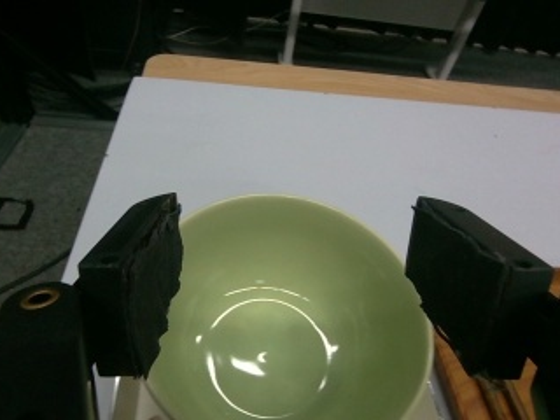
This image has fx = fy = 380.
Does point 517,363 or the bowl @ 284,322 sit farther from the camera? The bowl @ 284,322.
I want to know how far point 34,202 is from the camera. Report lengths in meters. Around 1.005 m.
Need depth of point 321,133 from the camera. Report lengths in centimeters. Around 35.6 cm.
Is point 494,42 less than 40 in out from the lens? No.
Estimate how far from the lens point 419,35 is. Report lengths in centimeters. Around 207.6 cm.
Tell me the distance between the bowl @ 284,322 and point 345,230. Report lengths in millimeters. Around 62 mm.
